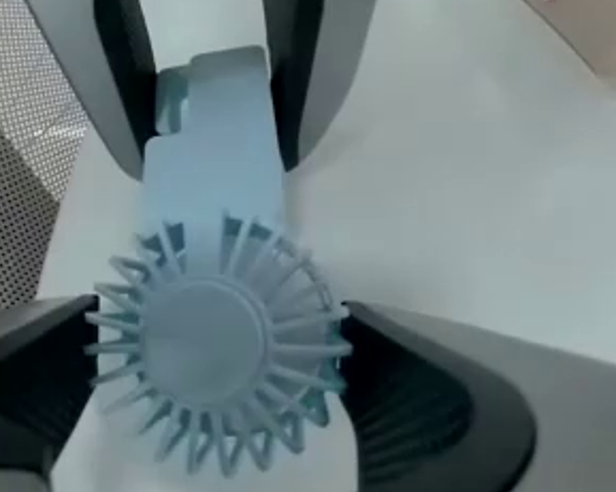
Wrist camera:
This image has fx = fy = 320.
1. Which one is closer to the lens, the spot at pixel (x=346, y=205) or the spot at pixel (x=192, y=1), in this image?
The spot at pixel (x=346, y=205) is nearer.
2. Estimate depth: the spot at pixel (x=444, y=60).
The depth is 18.5 centimetres.
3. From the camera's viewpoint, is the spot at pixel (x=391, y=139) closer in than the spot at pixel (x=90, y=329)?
No.
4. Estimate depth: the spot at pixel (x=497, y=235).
Maybe 14.7 centimetres.
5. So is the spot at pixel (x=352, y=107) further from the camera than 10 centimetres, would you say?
Yes.
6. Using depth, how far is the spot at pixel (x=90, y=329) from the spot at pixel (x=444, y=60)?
Estimated: 23.0 centimetres.
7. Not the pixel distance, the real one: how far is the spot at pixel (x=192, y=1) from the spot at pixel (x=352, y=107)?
The distance is about 16.6 centimetres.
